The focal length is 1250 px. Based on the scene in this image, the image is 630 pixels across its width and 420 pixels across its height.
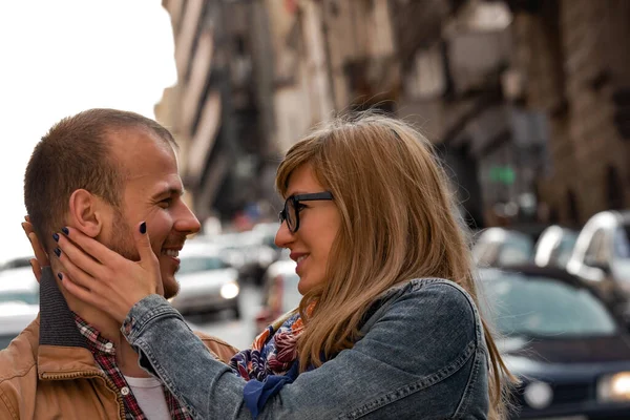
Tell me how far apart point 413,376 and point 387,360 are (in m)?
0.07

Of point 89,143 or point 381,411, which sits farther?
point 89,143

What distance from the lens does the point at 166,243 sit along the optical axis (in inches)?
133

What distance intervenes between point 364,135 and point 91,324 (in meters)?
0.86

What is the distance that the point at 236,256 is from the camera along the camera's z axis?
46625 mm

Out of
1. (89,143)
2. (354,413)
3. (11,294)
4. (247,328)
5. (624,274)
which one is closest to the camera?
(354,413)

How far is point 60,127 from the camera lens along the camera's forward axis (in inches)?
131

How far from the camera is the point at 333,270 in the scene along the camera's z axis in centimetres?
312

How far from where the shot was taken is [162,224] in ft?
11.0

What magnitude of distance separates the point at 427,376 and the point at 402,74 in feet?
137

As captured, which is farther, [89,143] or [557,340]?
[557,340]

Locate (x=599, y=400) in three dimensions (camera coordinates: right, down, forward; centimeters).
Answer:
(207, 139, 909)

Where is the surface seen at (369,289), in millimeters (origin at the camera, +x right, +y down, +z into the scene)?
(130, 191, 3002)

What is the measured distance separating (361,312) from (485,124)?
33020 millimetres

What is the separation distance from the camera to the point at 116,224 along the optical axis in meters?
3.30

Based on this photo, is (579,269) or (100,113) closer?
(100,113)

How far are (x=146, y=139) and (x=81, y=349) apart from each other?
0.61m

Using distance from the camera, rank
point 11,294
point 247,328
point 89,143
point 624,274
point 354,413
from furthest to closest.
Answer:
point 247,328
point 624,274
point 11,294
point 89,143
point 354,413

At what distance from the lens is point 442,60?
37.5 meters

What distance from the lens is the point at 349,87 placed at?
53688 millimetres

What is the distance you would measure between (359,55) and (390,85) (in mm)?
7172

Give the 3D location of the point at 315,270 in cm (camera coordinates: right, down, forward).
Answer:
(0, 15, 319)

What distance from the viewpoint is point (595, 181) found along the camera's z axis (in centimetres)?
2647
